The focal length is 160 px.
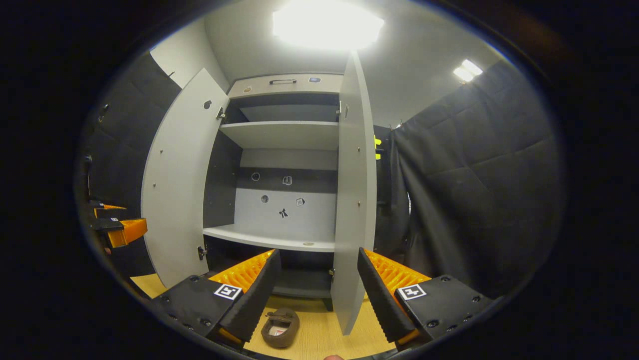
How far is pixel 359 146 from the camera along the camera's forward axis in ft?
0.836

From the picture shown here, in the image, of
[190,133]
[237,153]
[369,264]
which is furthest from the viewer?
[237,153]

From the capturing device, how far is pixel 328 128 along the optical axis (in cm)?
53.5

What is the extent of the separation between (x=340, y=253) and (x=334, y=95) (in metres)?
0.605

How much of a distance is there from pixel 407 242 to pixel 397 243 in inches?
3.26

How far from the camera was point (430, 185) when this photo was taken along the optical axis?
85.0 cm

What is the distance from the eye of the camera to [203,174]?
1.448 ft

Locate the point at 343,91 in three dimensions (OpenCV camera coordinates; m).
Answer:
(0.075, -0.336, 0.429)

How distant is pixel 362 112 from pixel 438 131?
92.6cm

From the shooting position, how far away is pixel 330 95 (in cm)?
53.1

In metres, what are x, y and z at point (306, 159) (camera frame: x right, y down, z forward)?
(-0.062, -0.131, 0.763)

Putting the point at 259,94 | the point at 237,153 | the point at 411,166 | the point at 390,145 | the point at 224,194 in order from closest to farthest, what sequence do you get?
1. the point at 259,94
2. the point at 224,194
3. the point at 237,153
4. the point at 411,166
5. the point at 390,145

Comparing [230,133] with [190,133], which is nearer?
[190,133]

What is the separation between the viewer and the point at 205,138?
42.6cm

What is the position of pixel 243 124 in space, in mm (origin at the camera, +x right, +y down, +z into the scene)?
(-280, -244, 501)

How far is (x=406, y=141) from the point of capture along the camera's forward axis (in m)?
1.122

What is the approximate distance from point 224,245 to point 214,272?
0.165 meters

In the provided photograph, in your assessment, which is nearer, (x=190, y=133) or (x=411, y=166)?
(x=190, y=133)

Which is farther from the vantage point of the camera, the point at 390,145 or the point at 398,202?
the point at 390,145

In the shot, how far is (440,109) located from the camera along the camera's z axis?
29.13 inches

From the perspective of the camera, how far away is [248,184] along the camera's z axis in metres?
0.729

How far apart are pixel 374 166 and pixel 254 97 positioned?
594 millimetres

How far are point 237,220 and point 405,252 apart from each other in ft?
3.745
